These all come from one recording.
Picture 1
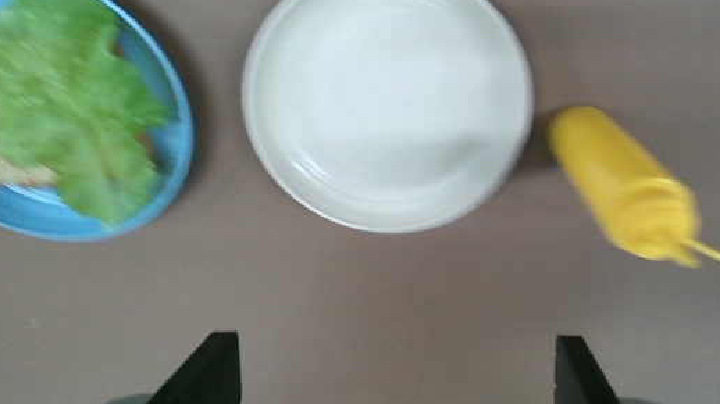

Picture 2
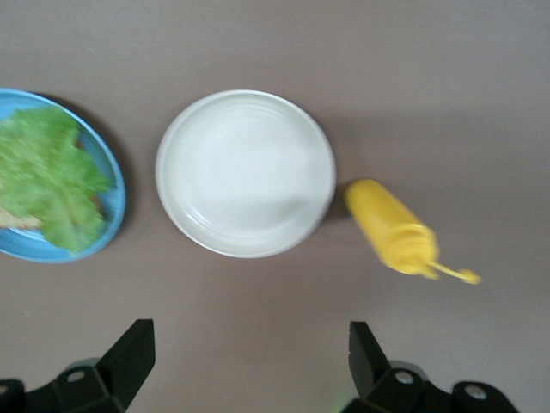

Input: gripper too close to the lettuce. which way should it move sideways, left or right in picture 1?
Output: Right
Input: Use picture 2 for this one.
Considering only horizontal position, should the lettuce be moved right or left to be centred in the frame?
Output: Right
